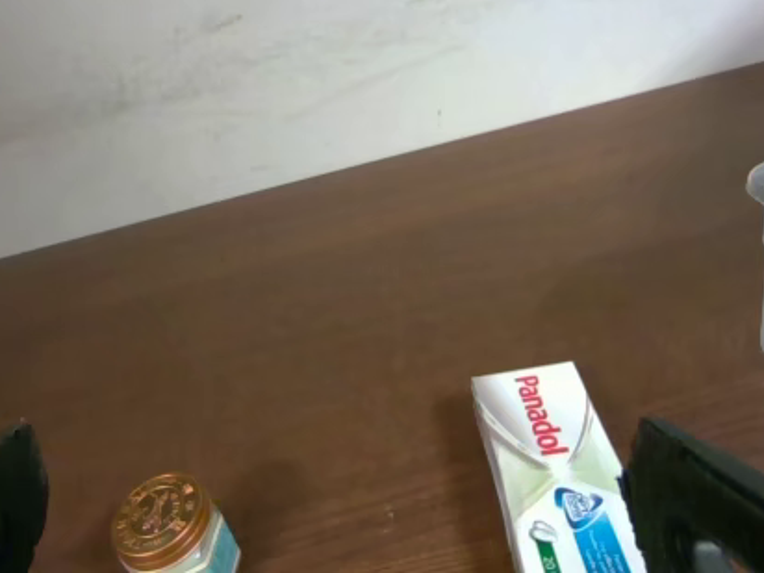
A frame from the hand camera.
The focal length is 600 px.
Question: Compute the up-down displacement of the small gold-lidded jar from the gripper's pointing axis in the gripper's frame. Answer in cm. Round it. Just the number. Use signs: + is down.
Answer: 13

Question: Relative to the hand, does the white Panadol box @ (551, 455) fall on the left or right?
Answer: right

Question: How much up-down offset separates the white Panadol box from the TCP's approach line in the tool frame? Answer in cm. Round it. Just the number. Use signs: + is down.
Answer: 12

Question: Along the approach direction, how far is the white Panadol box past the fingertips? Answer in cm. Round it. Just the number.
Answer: 11

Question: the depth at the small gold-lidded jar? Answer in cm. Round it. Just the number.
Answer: 23

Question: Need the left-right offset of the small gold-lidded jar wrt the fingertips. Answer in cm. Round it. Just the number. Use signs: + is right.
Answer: -6

